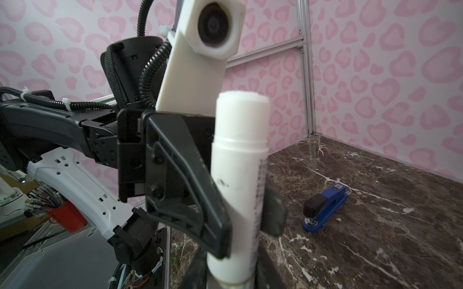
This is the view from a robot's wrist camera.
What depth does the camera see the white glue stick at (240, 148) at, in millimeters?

It's roughly 62 millimeters from the lens.

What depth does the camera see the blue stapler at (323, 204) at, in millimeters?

It's roughly 377 millimeters from the lens.

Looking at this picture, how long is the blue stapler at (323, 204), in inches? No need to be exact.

Probably 6 inches.

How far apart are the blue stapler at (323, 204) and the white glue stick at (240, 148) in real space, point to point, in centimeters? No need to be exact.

About 40 centimeters apart.

